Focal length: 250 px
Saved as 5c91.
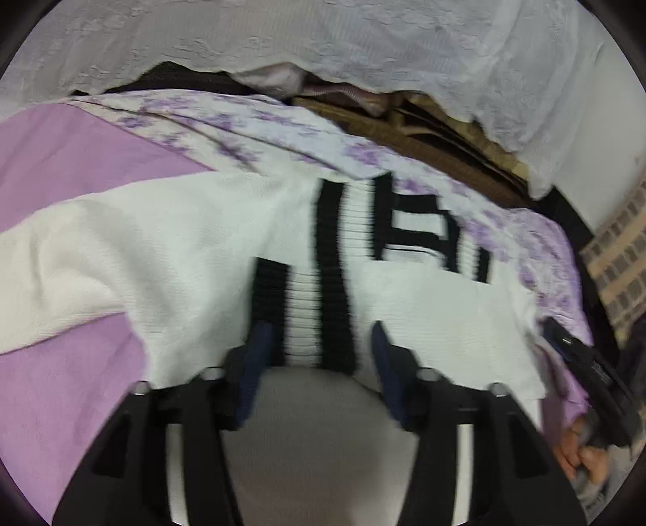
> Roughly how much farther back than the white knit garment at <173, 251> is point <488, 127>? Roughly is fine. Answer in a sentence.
Point <488, 127> is farther from the camera than the white knit garment at <173, 251> by 0.22 m.
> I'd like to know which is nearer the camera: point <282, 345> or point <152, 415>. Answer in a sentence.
Measured from the camera, the closer of point <282, 345> and point <152, 415> is point <152, 415>.
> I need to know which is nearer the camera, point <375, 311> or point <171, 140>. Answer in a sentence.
Between point <375, 311> and point <171, 140>, the one more in the foreground is point <375, 311>.
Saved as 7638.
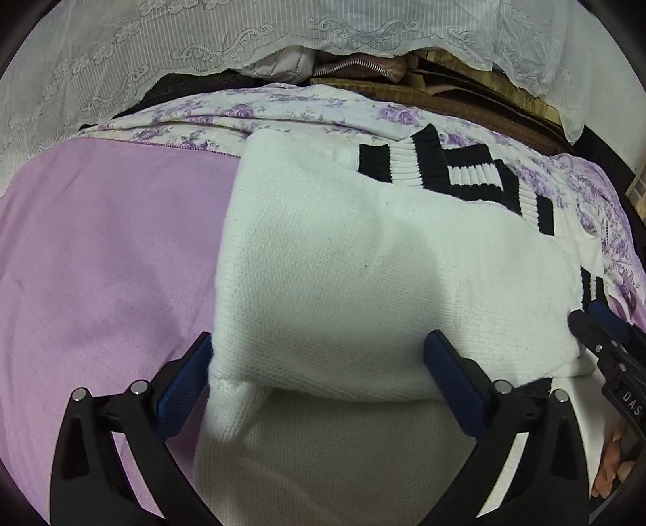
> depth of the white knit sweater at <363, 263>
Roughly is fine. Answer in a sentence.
The distance from the camera to the white knit sweater at <363, 263> is 0.12 m.
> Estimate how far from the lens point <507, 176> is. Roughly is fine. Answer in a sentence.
Seen from the camera, point <507, 176> lies at a depth of 0.17 m.
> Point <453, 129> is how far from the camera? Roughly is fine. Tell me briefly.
Point <453, 129> sits 0.21 m from the camera.
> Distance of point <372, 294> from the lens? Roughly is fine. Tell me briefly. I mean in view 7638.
The camera depth at point <372, 294> is 0.11 m.
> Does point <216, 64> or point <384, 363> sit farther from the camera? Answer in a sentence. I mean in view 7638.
As for point <216, 64> and point <384, 363>, the farther away is point <216, 64>.
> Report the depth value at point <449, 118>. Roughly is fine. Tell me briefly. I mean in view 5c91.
The camera sees point <449, 118> at a depth of 0.37 m.
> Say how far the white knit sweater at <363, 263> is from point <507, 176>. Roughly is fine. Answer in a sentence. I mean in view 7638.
The straight-line distance between the white knit sweater at <363, 263> and point <507, 176> is 0.19 m.
